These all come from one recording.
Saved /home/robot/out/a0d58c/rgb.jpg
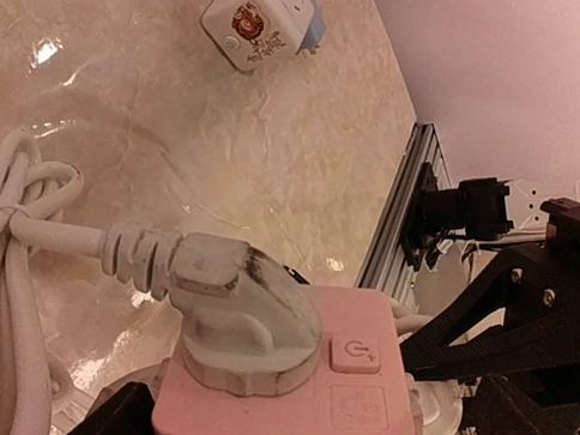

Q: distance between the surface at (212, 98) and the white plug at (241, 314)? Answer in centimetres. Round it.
23 centimetres.
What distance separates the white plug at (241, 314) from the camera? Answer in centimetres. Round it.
9 centimetres.
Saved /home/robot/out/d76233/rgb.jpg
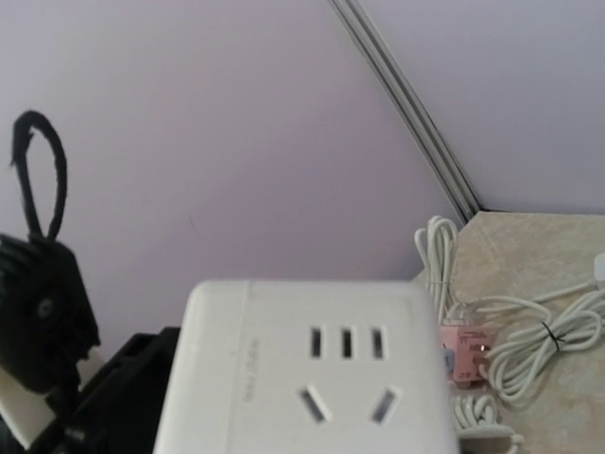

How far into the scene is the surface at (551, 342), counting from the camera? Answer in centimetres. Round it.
46 centimetres.
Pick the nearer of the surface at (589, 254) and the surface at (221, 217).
The surface at (589, 254).
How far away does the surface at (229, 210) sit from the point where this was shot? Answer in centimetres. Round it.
71 centimetres.
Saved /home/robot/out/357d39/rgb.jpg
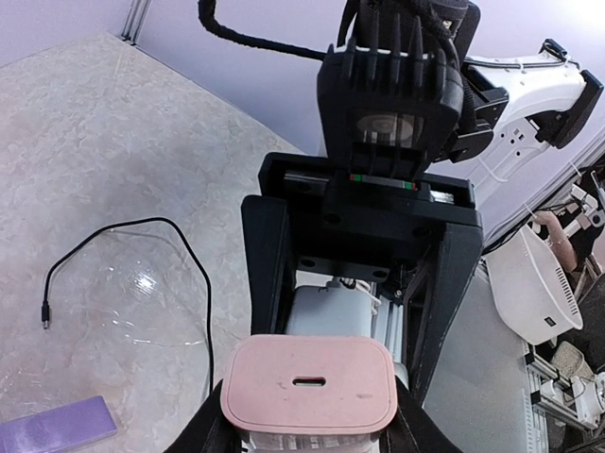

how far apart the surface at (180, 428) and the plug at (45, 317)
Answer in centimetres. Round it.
16 centimetres.
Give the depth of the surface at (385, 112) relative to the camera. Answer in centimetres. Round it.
9 centimetres.
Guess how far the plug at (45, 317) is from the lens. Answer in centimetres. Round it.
24 centimetres.
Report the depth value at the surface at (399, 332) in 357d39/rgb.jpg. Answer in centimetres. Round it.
49 centimetres.
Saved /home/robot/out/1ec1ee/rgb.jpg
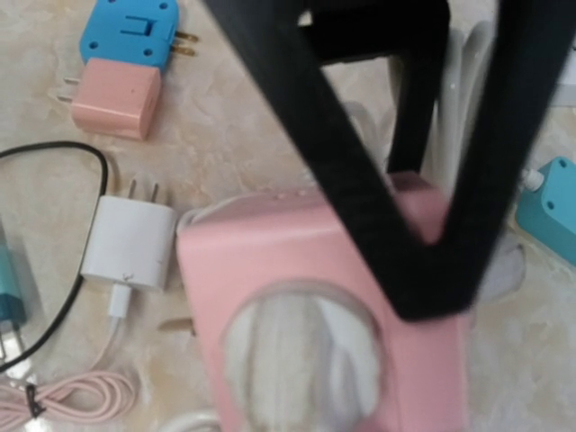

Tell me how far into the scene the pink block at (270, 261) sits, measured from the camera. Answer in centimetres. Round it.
9 centimetres.
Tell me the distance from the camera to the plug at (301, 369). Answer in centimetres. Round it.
8 centimetres.
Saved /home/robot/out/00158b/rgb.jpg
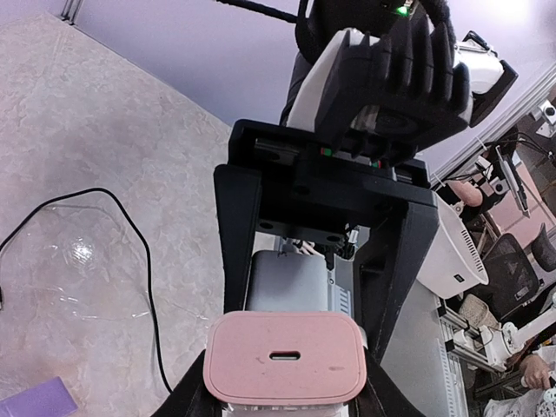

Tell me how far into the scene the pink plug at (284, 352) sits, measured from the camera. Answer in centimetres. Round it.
8 centimetres.
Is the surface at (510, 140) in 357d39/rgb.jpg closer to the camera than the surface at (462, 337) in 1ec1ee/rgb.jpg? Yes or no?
No.
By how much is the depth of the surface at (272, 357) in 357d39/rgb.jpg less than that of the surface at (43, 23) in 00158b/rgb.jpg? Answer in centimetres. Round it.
36 centimetres.
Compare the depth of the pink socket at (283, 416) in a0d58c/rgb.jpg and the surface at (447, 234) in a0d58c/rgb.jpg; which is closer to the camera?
The pink socket at (283, 416) in a0d58c/rgb.jpg.
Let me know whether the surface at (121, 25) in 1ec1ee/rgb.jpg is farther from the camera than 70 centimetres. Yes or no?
No.
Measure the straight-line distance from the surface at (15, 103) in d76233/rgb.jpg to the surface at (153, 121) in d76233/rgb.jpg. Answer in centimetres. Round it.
19 centimetres.
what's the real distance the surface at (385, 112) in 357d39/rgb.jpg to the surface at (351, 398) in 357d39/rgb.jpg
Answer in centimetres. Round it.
8 centimetres.
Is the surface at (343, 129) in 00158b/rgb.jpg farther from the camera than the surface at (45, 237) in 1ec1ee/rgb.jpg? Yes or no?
No.
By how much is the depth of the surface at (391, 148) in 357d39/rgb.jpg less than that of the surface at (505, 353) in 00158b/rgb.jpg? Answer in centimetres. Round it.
63 centimetres.
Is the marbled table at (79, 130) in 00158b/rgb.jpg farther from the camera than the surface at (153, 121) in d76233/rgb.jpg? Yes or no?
No.
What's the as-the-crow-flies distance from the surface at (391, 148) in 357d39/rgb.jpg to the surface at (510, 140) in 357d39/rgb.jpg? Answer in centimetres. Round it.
40 centimetres.
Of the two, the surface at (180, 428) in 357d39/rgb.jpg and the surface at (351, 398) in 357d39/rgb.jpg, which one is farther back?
The surface at (180, 428) in 357d39/rgb.jpg.
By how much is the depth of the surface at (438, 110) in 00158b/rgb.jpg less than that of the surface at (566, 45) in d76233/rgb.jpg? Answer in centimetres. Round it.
45 centimetres.
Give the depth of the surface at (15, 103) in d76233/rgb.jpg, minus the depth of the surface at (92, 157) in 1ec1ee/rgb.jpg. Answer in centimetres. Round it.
32 centimetres.
